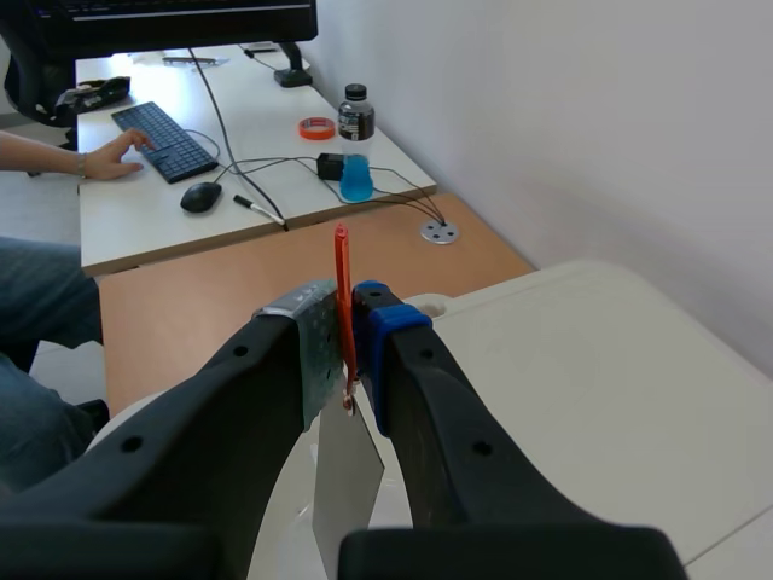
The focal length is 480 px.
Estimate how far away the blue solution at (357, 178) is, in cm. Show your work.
True size: about 8.9 cm
Edge pixels: (357, 156), (357, 201)
Apparent size = 201 - 156 = 45 px
Distance from the camera = focal length * true size / apparent size = 480 * 8.9 / 45 = 94.9 cm
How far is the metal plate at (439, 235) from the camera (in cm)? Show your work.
True size: about 7.2 cm
Edge pixels: (420, 230), (457, 235)
Apparent size = sqrt((457 - 420)^2 + (235 - 230)^2) = 37 px
Distance from the camera = focal length * true size / apparent size = 480 * 7.2 / 37 = 93.4 cm
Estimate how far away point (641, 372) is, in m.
0.411
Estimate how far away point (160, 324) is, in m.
0.722
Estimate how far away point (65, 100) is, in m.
1.193
